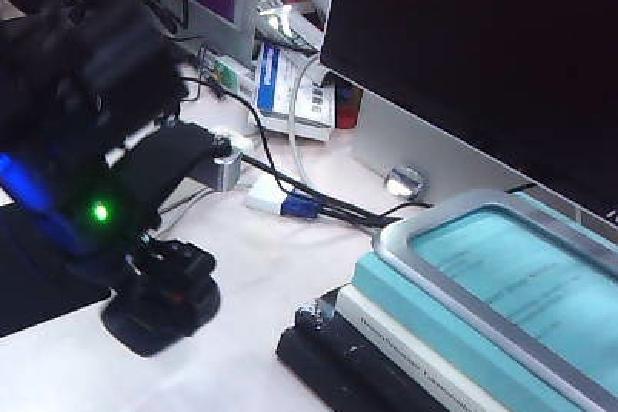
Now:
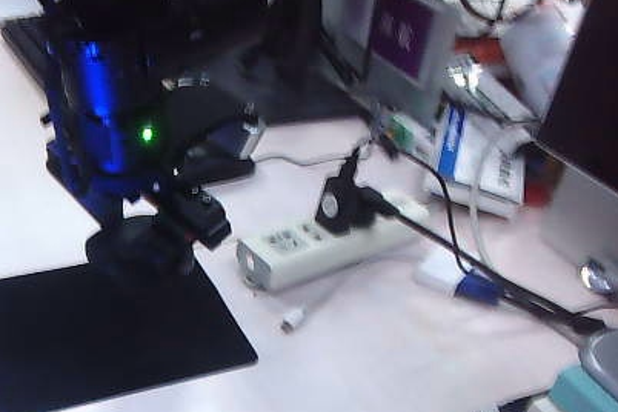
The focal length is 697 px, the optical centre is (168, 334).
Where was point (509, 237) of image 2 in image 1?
[326, 158]
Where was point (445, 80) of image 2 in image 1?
[256, 19]
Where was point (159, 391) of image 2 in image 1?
[20, 333]
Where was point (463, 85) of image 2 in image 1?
[277, 25]
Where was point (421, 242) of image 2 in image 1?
[249, 170]
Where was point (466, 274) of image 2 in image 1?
[288, 194]
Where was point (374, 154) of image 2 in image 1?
[202, 95]
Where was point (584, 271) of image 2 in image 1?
[390, 180]
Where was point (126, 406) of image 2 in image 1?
out of view
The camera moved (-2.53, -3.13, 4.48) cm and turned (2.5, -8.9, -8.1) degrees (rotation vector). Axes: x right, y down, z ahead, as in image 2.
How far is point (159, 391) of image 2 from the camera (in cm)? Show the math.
Match in image 1: (20, 333)
Lens distortion: small
Corrected for the turn = (20, 333) rotated by (-2.5, 8.9, 8.1) degrees = (129, 350)
Shift in y = 350 - 391 = -41 px
Pixels from centre = 350 - 334 = 16 px
Depth = (focal length * move down - pixels from centre * move ahead) / shift = (697 * (-3.13) - 16 * 4.48) / (-41) = (-2181.61 - 71.68) / (-41) = -2253.29 / (-41) = 55.0 cm
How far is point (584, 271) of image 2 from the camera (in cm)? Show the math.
Match in image 1: (390, 180)
Lens distortion: small
Corrected for the turn = (390, 180) rotated by (-2.5, 8.9, 8.1) degrees = (533, 245)
Shift in x = 533 - 584 = -51 px
Pixels from centre = 533 - 168 = 365 px
Depth = (focal length * move right - pixels from centre * move ahead) / shift = (697 * (-2.53) - 365 * 4.48) / (-51) = (-1763.41 - 1635.2) / (-51) = -3398.61 / (-51) = 66.6 cm
